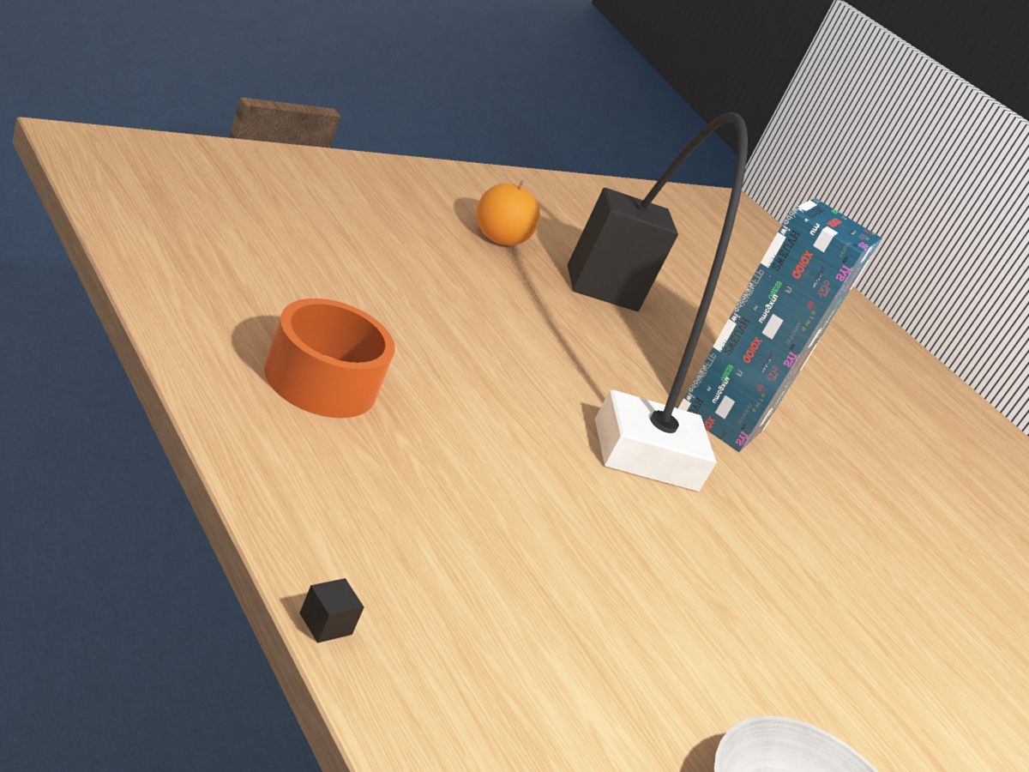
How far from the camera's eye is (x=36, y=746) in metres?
1.574

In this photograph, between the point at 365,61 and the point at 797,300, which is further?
the point at 365,61

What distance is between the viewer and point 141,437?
84.07 inches

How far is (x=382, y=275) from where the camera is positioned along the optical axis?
1128 millimetres

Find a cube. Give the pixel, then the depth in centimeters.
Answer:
(331, 610), 72.1 centimeters

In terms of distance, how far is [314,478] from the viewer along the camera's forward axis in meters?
0.854

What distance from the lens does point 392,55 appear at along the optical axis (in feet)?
13.912

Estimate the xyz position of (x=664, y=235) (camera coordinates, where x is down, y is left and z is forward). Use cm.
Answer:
(-15.4, -15.3, 122.1)

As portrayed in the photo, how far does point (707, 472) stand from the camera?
3.339 feet

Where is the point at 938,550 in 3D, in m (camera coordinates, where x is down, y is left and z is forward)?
(0.152, -0.393, 1.108)

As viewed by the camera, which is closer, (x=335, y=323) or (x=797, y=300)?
(x=335, y=323)

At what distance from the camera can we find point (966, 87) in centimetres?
144.7

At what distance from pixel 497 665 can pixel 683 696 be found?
0.137m

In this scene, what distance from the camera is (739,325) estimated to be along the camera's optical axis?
1.076m

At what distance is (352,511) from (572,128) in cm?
366.1

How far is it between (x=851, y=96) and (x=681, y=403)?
0.664 meters

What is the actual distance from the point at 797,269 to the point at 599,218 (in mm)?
262

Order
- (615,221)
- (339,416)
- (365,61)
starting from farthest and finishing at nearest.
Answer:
(365,61)
(615,221)
(339,416)
